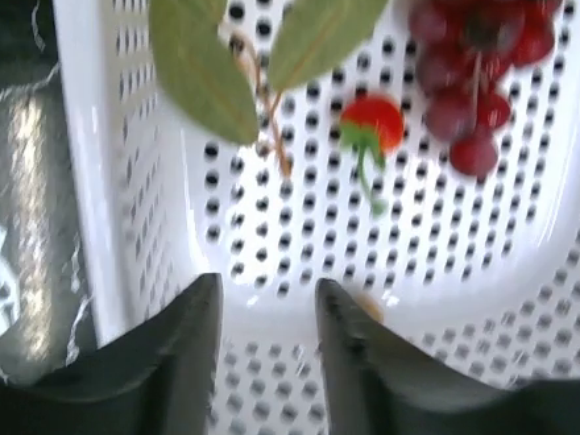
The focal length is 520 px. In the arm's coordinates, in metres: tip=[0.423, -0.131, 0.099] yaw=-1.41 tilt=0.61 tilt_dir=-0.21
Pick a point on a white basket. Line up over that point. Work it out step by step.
White basket: pixel (546, 269)
Spot straight below the gripper: (225, 216)
Gap right in the image ≈ 0.161 m
Gap up in the image ≈ -0.034 m
Image right, in the arm's axes = (cos(yaw), sin(yaw)) = (cos(-1.41), sin(-1.41)) = (0.160, -0.987)
Image up, in the arm's axes = (-sin(yaw), cos(yaw)) = (0.987, 0.160)
Move = gap right × image right + gap up × image up = 0.161 × (0.160, -0.987) + (-0.034) × (0.987, 0.160) = (-0.008, -0.164) m
Target = tip + move = (0.423, -0.131) + (-0.008, -0.164) = (0.415, -0.295) m
Distance to move = √((-0.008)² + (-0.164)²) = 0.164 m
Already lined up (within 0.02 m)? 0.164 ≥ 0.02, so no
